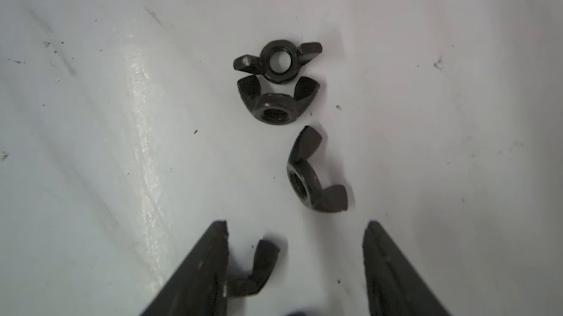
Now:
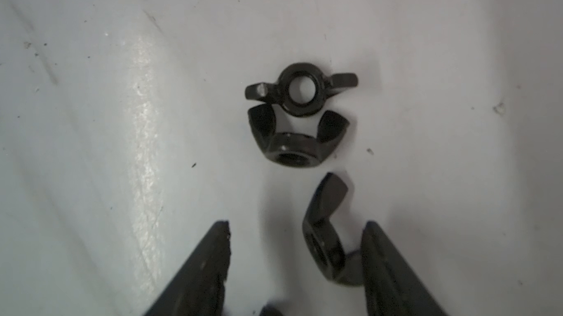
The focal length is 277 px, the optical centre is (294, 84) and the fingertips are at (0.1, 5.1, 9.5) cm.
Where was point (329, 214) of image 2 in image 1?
[307, 157]
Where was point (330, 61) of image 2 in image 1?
[302, 37]
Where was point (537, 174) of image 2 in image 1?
[472, 114]
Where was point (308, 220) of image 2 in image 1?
[290, 162]
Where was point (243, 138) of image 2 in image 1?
[234, 104]
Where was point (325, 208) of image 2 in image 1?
[304, 152]
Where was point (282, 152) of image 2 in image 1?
[266, 108]
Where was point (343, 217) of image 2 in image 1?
[319, 158]
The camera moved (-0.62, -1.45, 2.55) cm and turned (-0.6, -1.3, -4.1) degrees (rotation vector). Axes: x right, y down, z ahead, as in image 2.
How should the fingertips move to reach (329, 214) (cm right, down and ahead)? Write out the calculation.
In image 1: (307, 157)
Lens distortion: small
Corrected for the turn = (307, 157) rotated by (0.6, 1.3, 4.1) degrees = (308, 155)
Shift in y = 155 - 214 = -59 px
Pixels from centre = 155 - 84 = 71 px
Depth = (focal length * move down - pixels from centre * move ahead) / shift = (277 * (-1.45) - 71 * 2.55) / (-59) = (-401.65 - 181.05) / (-59) = -582.7 / (-59) = 9.9 cm
Right of the camera: about 1.2 cm
Down from the camera: about 4.3 cm
From the fingertips = (right, down, depth) - fingertips = (1.2, 4.3, 9.9) - (0.1, 5.1, 9.5) = (1.1, -0.8, 0.4) cm
Between the fingers? maybe
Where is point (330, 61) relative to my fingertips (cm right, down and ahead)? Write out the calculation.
In image 1: (302, 37)
Lens distortion: small
Corrected for the turn = (302, 37) rotated by (0.6, 1.3, 4.1) degrees = (312, 35)
Shift in y = 35 - 61 = -26 px
Pixels from centre = 35 - 84 = -49 px
Depth = (focal length * move down - pixels from centre * move ahead) / shift = (277 * (-1.45) - (-49) * 2.55) / (-26) = (-401.65 - (-124.95)) / (-26) = -276.7 / (-26) = 10.6 cm
Right of the camera = (x - centre x) * depth / focal length = (330 - 294) * 10.6 / 277 = 1.4 cm
Down from the camera = (y - centre y) * depth / focal length = (61 - 84) * 10.6 / 277 = -0.9 cm
From the fingertips = (right, down, depth) - fingertips = (1.4, -0.9, 10.6) - (0.1, 5.1, 9.5) = (1.3, -6.0, 1.1) cm
Between the fingers? no
